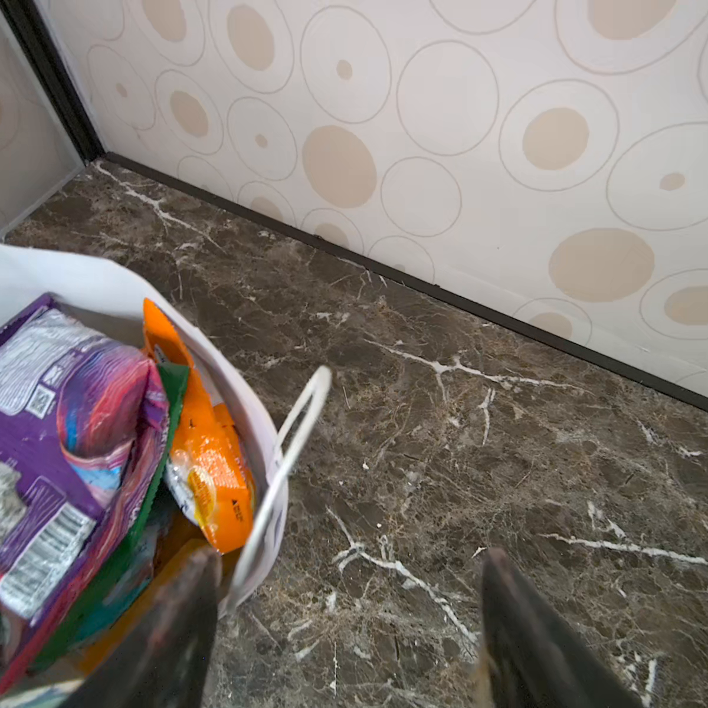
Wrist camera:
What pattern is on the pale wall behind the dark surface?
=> Beige circles and ovals
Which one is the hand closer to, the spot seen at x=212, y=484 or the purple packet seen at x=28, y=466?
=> The spot seen at x=212, y=484.
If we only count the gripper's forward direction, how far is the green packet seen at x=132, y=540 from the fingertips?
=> Approximately 2.7 inches.
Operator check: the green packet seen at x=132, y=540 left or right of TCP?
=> Left.
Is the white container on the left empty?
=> No, it has several colourful packets in it.
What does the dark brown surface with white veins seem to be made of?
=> Marble or a marble-look material
